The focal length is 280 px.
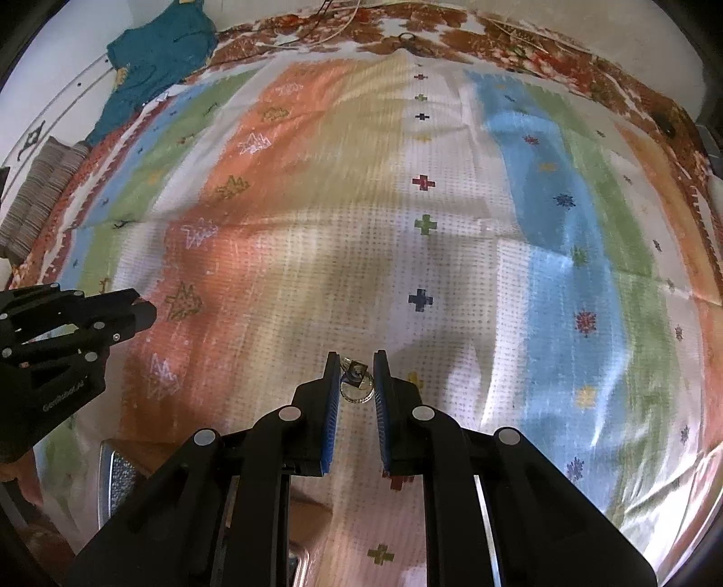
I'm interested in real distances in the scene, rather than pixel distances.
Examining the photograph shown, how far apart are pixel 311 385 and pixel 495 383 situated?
125 mm

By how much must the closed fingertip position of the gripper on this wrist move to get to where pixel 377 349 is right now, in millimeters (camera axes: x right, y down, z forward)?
(9, -2, 47)

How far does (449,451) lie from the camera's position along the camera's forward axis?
6.2 cm

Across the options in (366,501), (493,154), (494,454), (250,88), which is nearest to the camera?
(494,454)

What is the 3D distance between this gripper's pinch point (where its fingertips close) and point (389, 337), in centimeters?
5.3

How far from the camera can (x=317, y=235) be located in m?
0.202

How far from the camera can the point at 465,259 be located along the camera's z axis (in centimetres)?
18.5

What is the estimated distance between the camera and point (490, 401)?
0.155m

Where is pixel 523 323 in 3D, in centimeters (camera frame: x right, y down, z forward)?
(11.4, 1.9, 17.1)

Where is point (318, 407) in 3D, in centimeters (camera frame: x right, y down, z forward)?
(-1.3, 3.6, 8.3)

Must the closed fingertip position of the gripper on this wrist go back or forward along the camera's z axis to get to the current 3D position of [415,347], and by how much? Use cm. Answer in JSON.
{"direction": "forward", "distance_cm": 4.4}

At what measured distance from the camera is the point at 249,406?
0.549 ft

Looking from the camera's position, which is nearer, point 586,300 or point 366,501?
point 366,501

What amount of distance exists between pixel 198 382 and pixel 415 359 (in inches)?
6.20

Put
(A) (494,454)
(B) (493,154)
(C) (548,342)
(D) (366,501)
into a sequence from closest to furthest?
(A) (494,454), (D) (366,501), (C) (548,342), (B) (493,154)

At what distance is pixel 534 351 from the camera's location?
0.164m

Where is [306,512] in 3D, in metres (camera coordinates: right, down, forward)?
(-0.035, 0.138, 0.134)

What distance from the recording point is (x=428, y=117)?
265mm

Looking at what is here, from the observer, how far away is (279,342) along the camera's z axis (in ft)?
0.602

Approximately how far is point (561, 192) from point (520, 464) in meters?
0.269

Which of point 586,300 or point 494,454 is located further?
point 586,300

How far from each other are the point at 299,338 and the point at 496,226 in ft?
0.553

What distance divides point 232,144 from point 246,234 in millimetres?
162

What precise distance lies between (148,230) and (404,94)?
1.127 ft

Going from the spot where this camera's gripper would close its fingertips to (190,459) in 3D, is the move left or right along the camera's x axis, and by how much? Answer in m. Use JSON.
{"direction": "left", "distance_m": 0.046}

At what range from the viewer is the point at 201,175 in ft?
0.851
